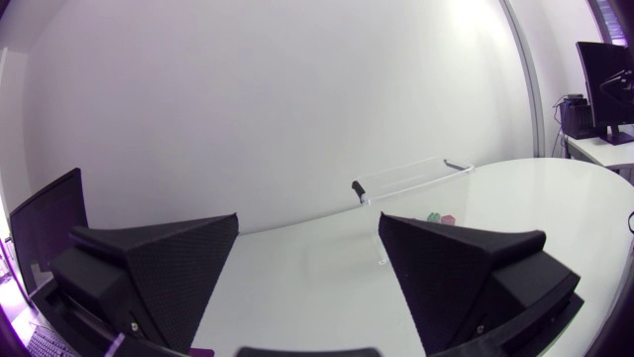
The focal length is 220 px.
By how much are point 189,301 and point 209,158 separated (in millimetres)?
822

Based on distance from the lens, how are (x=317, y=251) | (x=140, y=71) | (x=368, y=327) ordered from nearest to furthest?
(x=368, y=327), (x=317, y=251), (x=140, y=71)

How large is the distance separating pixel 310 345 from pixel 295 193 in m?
0.589

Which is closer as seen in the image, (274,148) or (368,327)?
(368,327)

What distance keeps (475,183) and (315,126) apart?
0.667m

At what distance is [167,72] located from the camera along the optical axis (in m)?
0.742

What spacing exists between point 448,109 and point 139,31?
4.772 feet

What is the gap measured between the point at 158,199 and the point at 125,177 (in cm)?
21.9

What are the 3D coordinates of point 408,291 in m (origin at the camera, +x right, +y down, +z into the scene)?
(0.041, 0.053, 0.074)

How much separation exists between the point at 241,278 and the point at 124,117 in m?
0.858

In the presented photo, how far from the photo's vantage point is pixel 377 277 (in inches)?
16.86

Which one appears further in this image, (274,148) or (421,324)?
(274,148)

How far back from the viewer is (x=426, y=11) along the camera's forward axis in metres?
0.750

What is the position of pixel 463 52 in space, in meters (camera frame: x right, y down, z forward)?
(0.738, -0.521, 0.785)

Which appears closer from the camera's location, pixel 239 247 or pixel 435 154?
pixel 239 247

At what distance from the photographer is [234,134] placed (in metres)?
0.797

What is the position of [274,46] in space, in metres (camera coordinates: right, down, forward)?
(-0.122, -0.431, 0.754)

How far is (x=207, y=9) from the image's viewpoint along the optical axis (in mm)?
708

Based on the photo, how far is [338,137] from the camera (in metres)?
0.818

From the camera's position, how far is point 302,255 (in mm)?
604

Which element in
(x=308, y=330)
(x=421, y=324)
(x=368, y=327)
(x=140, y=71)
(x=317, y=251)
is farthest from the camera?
(x=140, y=71)

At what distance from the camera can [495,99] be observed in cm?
82.5

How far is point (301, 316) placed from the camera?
1.201ft
